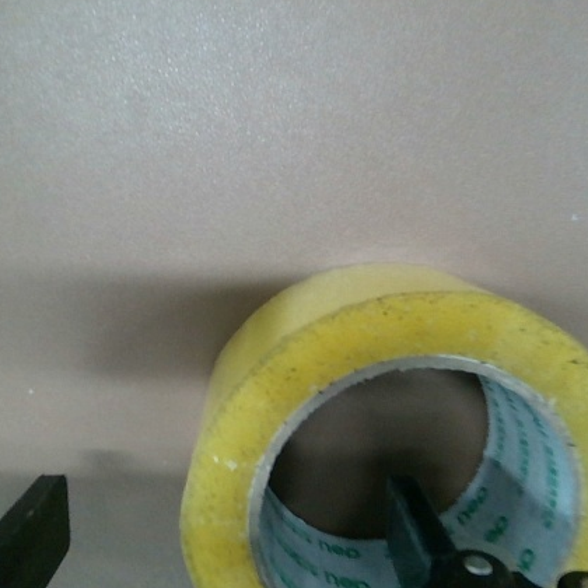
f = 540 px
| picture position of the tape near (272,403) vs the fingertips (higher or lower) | higher |
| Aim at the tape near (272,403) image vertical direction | up |
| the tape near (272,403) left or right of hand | right |
